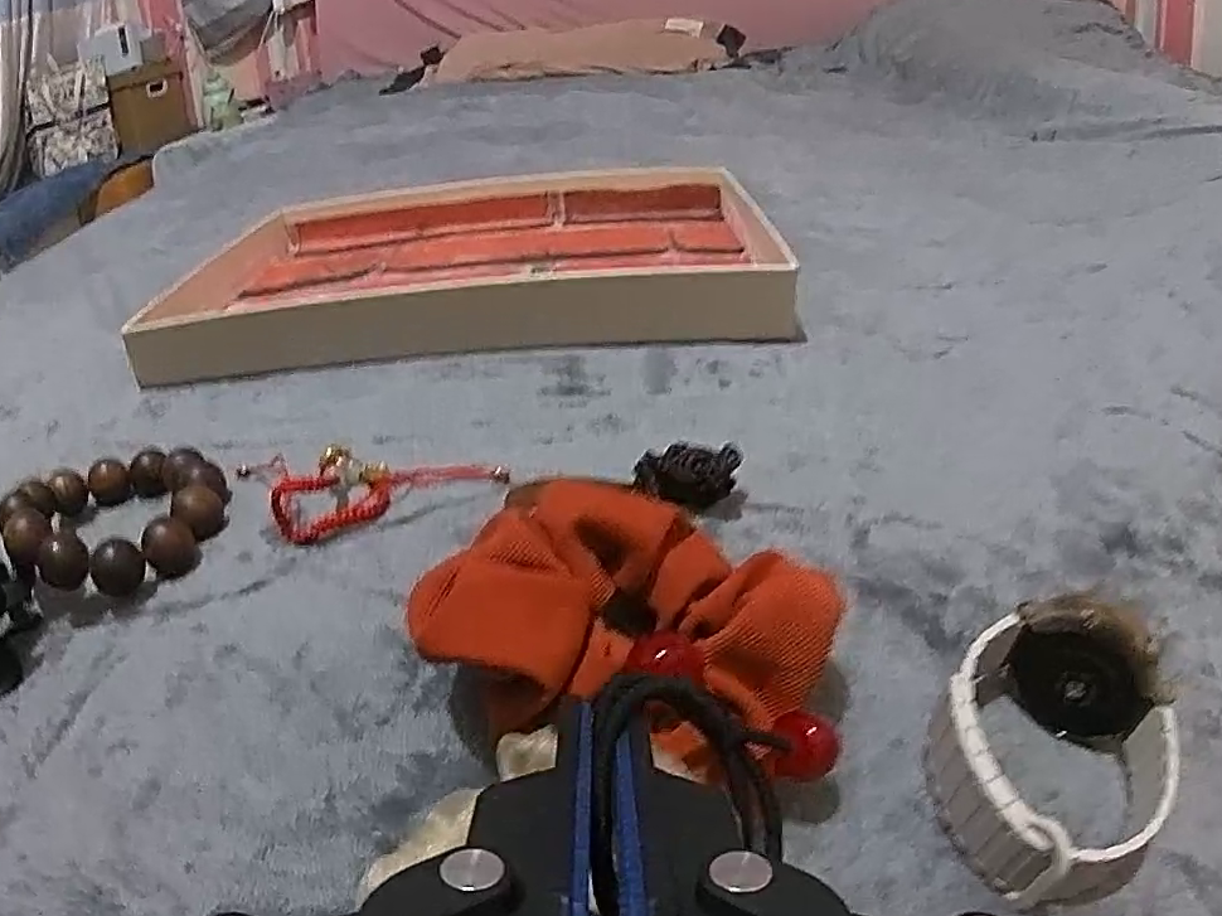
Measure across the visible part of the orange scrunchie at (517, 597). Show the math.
Real size ≈ 9.6 cm
Edges: (407, 608), (840, 600)
Size in the image = √((840 - 407)² + (608 - 600)²) = 433 px
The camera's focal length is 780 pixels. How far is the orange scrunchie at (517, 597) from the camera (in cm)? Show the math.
Depth = focal length × real size / size in the image = 780 × 9.6 / 433 = 17.3 cm
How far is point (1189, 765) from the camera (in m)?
0.15
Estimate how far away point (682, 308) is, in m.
0.33
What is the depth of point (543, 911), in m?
0.08
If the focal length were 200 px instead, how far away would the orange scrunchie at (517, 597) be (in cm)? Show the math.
Depth = focal length × real size / size in the image = 200 × 9.6 / 433 = 4.4 cm
